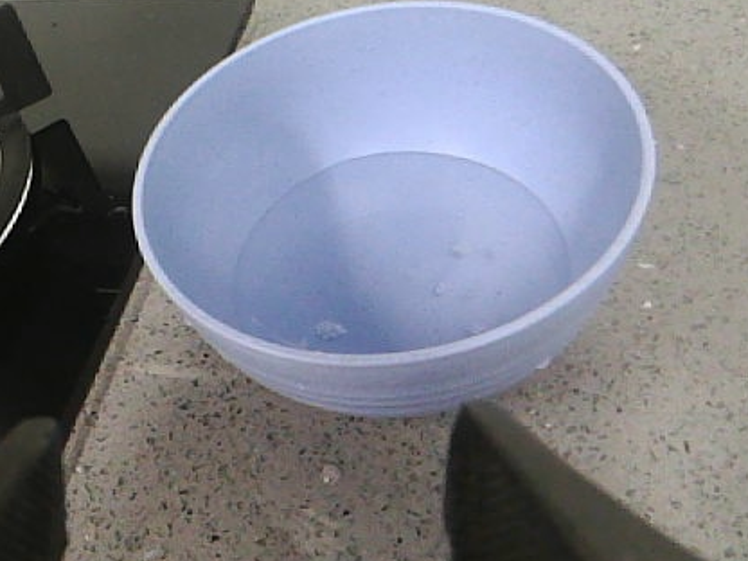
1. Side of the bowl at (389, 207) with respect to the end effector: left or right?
Right.
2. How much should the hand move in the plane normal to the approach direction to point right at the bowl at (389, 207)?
Right 2.0 inches, down 1.3 inches.
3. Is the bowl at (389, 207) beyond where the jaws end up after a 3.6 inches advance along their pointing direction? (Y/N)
Y.
